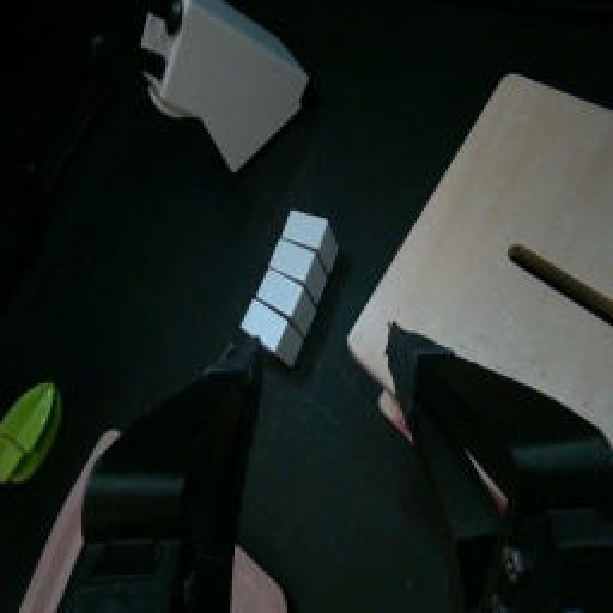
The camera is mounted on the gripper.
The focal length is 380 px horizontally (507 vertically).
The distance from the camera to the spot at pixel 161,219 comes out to 39.5 centimeters.
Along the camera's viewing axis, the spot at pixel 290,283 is 27.1 centimeters out.
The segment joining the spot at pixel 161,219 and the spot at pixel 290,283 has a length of 19.8 centimeters.
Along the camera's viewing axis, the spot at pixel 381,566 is 22.3 centimeters out.
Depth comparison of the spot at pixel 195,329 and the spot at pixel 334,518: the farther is the spot at pixel 195,329.
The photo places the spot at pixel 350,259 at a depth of 29.9 centimeters.
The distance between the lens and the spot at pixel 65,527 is 29.4 centimeters.
